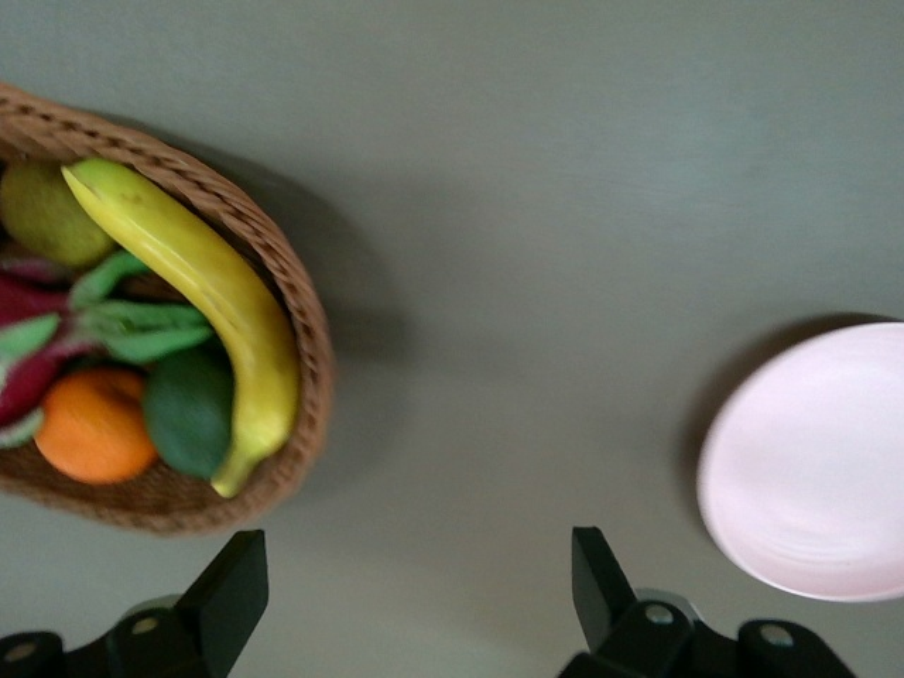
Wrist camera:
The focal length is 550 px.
Does the TCP fall short of the pink plate at [819, 466] after 80 millimetres along its heading? Answer yes or no.
Answer: yes
Measure the sideways offset of the pink plate at [819, 466] from the jaws. Give it in millimetres. A rough figure will do. Say it as you would aloud.
Answer: two hundred fifty-five millimetres right
